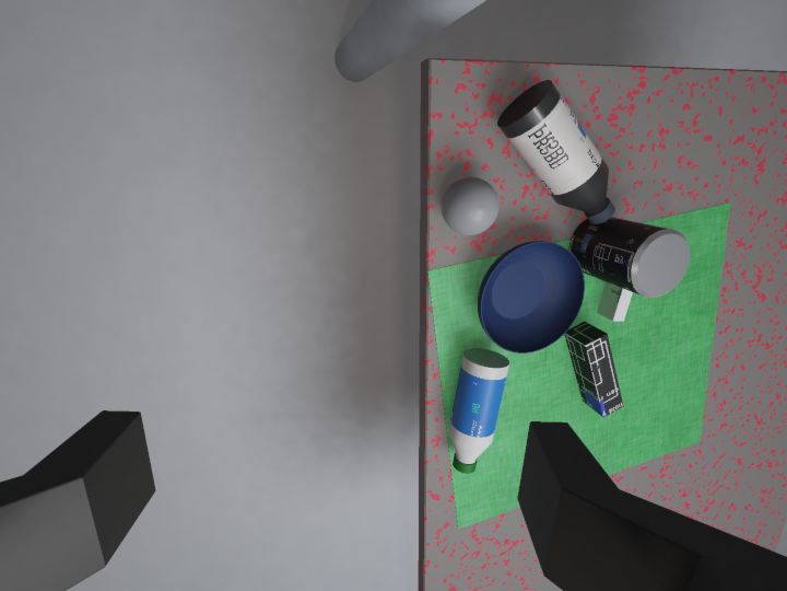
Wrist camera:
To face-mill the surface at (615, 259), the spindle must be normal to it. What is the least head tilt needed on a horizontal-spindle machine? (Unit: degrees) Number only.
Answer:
0
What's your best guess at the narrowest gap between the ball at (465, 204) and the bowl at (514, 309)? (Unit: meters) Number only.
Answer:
0.040
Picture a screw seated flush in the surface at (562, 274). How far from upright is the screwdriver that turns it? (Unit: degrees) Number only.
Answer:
39
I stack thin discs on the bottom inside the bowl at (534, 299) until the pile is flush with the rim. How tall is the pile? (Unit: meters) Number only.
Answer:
0.035
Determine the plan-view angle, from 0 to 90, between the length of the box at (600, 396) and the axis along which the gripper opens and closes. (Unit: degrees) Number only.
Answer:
65
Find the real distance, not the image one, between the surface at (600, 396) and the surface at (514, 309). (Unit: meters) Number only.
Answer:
0.172
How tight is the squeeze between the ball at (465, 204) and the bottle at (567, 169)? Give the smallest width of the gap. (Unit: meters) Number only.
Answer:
0.047
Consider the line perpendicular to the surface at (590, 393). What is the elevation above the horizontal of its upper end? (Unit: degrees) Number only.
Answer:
0
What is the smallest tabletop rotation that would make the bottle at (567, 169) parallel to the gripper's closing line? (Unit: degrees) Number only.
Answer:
43
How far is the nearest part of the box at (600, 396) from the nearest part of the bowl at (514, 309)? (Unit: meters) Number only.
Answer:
0.032
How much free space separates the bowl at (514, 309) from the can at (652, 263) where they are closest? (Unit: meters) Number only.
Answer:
0.008
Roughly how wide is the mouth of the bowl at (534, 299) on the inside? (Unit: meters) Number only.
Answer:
0.134
